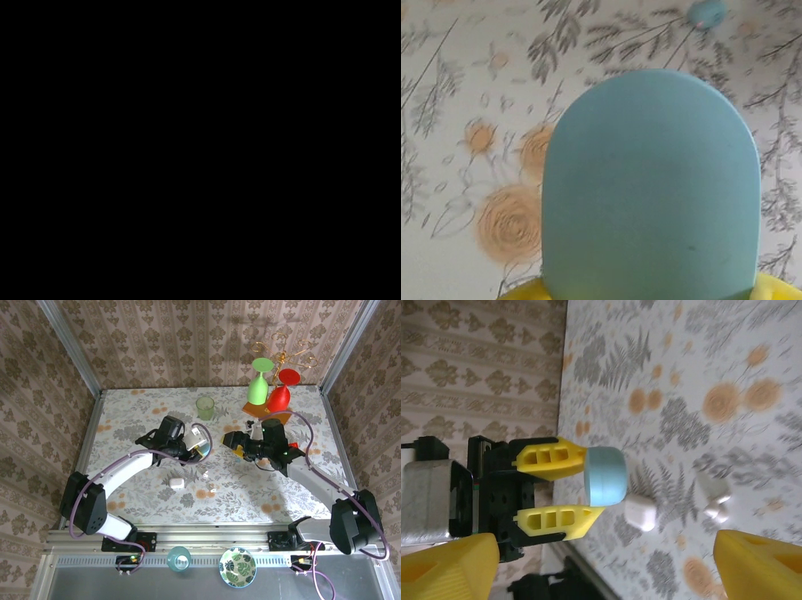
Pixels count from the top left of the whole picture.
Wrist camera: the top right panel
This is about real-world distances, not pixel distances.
Question: Tell me the distance between pixel (682, 50) and pixel (684, 295).
Answer: 0.20 m

Question: Let me know the depth of pixel (737, 65).
Answer: 0.25 m

Question: how far away is the blue case at (648, 220) from the camera in this shot
Answer: 0.08 m

Question: Between pixel (405, 98) and pixel (684, 295), what's closest to the camera?
Answer: pixel (684, 295)

Question: Distance of pixel (443, 79) from the lens?
Answer: 0.27 m

Question: In this picture, how far from the camera is pixel (408, 179)?
Answer: 0.26 m

